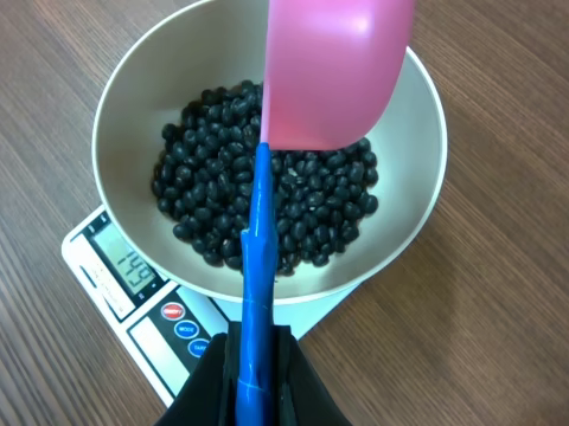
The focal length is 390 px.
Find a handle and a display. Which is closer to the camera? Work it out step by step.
Handle: pixel (259, 271), depth ~ 7.3 cm
Display: pixel (135, 272), depth ~ 25.2 cm
Comparison: 7.3 < 25.2
Closer to the camera: handle
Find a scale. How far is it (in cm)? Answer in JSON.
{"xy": [164, 320], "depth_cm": 24.0}
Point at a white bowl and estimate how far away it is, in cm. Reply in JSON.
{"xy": [198, 53], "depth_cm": 22.7}
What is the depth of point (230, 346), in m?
0.08
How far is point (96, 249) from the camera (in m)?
0.26
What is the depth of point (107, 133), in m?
0.19
